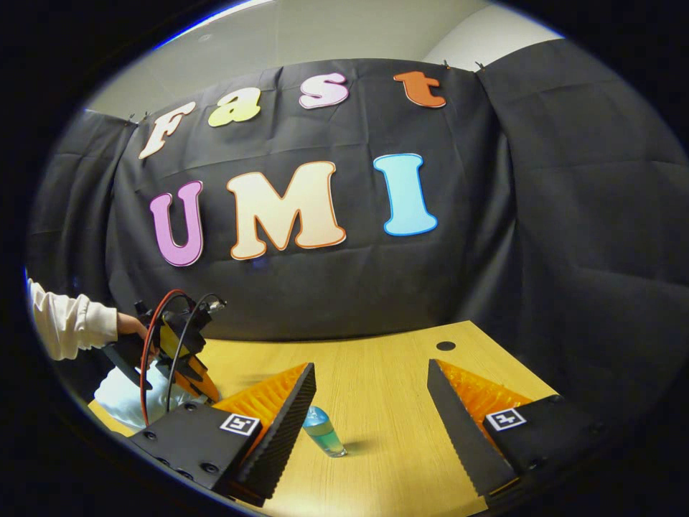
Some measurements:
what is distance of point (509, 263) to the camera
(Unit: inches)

25.9 in

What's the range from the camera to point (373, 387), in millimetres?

440 mm

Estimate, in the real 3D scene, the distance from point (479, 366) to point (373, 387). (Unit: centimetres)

26.1 cm

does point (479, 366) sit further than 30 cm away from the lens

yes

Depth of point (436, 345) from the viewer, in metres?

0.574 m

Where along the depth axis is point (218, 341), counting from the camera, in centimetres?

72.7 cm

